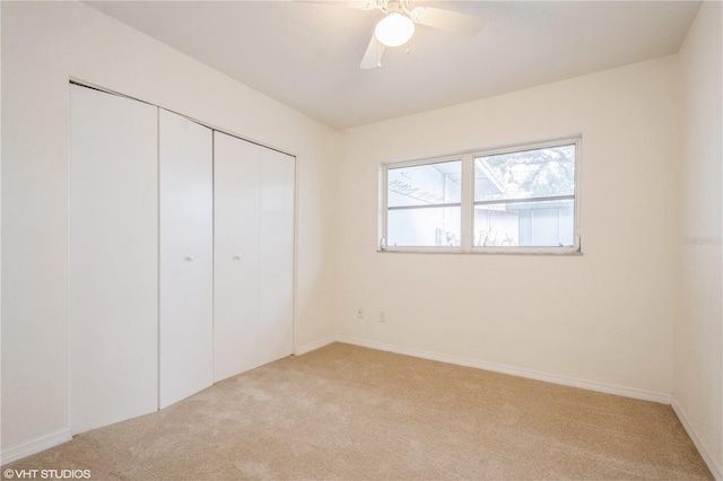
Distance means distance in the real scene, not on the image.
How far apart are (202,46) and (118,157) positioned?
97 cm

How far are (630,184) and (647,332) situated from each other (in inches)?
43.2

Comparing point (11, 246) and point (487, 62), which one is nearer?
point (11, 246)

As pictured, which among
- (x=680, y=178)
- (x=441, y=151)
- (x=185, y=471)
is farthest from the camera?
(x=441, y=151)

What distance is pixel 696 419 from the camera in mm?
1853

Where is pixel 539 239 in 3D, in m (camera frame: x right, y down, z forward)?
(1.56, 0.00, 2.86)

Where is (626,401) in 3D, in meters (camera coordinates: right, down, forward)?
(1.91, 1.16, 2.35)

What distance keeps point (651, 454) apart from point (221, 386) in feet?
9.12

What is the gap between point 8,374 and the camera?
5.33 ft

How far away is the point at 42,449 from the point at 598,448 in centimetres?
298

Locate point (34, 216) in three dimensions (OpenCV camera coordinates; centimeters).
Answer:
(-172, -13, 171)

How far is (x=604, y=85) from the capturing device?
253cm

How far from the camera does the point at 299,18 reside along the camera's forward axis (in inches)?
78.4

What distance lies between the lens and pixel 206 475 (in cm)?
155

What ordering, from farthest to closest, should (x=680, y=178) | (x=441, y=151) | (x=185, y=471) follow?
(x=441, y=151), (x=680, y=178), (x=185, y=471)

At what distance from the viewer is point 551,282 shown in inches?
107

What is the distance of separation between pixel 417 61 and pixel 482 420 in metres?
2.54

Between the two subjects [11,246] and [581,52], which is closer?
[11,246]

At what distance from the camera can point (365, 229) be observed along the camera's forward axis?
374 cm

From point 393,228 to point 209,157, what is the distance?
6.56 feet

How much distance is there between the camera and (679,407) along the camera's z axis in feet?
7.00

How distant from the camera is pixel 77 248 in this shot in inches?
74.0

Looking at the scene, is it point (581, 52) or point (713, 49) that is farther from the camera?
point (581, 52)
